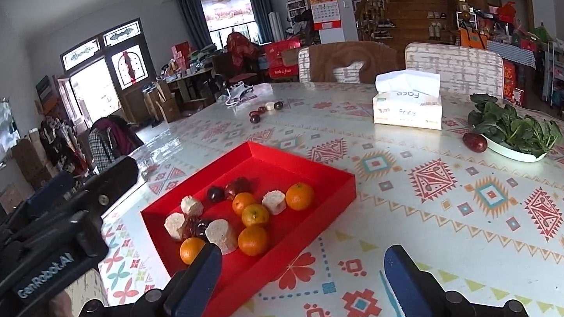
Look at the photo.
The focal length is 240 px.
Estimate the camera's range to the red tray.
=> 0.405 m
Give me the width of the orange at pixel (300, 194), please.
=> 0.035 m
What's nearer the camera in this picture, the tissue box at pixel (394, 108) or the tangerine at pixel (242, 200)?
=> the tangerine
